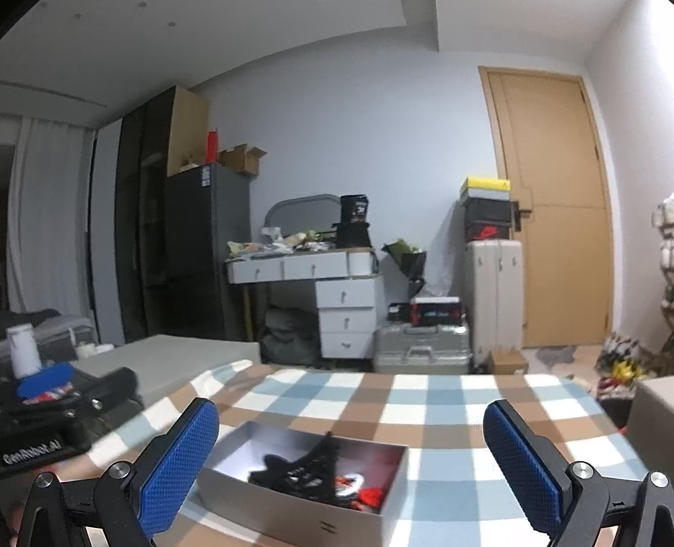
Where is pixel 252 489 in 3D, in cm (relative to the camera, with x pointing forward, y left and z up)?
(20.1, 7.0, -16.6)

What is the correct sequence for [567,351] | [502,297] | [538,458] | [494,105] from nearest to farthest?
1. [538,458]
2. [502,297]
3. [567,351]
4. [494,105]

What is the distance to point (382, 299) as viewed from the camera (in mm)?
1943

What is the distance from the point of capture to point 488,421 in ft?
0.302

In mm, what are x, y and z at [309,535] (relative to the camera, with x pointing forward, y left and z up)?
(183, 25, -201)

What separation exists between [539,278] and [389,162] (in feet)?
4.377

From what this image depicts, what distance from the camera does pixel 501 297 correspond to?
1.506 meters

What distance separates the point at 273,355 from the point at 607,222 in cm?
259.9

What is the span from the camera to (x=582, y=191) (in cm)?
174.0

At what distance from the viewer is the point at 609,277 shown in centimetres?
169.6

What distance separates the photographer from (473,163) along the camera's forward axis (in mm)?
1975

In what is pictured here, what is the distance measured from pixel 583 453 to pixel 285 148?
2540 mm

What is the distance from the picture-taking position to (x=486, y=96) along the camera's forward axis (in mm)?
1905

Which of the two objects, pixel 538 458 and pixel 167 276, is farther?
pixel 167 276

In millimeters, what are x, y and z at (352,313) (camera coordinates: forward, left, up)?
(1796, -88, -225)

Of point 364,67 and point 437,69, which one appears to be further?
point 364,67

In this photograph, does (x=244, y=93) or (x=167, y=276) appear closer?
(x=167, y=276)

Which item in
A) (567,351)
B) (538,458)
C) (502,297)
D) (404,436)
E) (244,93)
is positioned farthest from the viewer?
(244,93)

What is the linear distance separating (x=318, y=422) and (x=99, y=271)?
3.109 m

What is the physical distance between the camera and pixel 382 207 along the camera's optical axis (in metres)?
2.173

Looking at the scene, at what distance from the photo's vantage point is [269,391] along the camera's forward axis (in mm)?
555

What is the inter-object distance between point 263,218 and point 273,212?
0.474 ft

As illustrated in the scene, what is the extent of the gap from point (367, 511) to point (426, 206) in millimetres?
2075
